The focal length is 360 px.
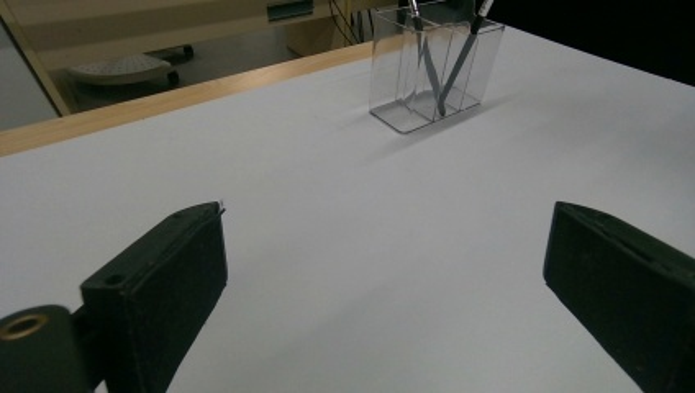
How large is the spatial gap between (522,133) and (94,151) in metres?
0.418

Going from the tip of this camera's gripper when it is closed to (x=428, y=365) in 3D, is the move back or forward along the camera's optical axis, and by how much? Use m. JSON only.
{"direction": "forward", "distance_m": 0.078}

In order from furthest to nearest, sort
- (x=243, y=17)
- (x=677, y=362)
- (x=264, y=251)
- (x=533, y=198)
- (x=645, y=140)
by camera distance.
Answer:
1. (x=243, y=17)
2. (x=645, y=140)
3. (x=533, y=198)
4. (x=264, y=251)
5. (x=677, y=362)

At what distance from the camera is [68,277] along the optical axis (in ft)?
0.744

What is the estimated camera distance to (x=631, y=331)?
6.9 centimetres

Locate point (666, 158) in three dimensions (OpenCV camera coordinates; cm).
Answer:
(30.6, -3.7, 33.9)

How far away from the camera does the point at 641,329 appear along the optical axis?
0.067 meters

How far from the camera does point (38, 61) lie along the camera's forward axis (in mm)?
1097

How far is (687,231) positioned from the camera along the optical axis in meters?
0.269

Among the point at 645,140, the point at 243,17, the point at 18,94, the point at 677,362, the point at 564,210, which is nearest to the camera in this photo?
the point at 677,362

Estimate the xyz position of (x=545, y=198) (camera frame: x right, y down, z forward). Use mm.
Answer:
(163, 2, 293)

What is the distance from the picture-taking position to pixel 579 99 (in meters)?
0.427

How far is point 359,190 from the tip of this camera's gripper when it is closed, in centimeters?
18.3

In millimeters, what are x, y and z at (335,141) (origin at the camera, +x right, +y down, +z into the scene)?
(-12, -53, 348)

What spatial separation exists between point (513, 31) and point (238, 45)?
1917 millimetres

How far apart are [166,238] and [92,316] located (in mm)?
19

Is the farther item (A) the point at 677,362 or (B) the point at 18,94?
(B) the point at 18,94

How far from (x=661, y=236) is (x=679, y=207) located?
1.93 inches

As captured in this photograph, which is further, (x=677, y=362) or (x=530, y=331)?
(x=530, y=331)

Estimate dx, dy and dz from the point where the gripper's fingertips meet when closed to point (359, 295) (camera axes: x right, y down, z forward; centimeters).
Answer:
(-0.2, 5.5, 10.9)

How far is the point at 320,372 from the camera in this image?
18.8 cm

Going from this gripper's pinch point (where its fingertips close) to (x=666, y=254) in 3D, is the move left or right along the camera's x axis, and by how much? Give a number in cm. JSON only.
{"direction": "right", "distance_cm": 5.0}

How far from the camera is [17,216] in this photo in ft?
0.870

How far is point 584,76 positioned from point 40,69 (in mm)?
1446

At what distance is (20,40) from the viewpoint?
1.043 m

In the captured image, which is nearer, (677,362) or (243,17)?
(677,362)

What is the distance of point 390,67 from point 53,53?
1286 millimetres
